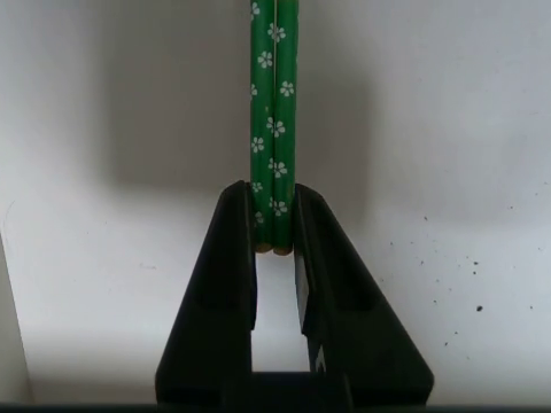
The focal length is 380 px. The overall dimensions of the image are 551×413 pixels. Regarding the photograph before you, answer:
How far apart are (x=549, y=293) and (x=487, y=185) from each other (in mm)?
52

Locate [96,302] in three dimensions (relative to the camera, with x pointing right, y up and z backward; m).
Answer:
(-0.078, -0.042, -0.158)

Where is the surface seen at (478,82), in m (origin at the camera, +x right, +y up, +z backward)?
(0.067, 0.041, -0.131)

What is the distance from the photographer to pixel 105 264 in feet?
0.501

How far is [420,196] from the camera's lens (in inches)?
5.65

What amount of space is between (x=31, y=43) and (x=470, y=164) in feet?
0.523

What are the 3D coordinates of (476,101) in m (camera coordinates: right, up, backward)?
(0.067, 0.035, -0.133)

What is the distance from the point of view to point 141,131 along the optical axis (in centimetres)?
13.3

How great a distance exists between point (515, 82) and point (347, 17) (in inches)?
2.35

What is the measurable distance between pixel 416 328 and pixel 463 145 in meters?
0.076

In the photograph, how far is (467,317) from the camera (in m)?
0.159

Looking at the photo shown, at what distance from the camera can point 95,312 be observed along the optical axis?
0.160 m

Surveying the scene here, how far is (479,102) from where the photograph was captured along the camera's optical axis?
133 millimetres

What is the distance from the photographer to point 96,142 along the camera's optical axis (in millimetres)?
135

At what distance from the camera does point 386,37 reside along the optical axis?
4.95 inches

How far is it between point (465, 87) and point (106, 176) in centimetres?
13.1

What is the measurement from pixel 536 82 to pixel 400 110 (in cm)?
4.4

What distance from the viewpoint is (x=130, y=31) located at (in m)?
0.123
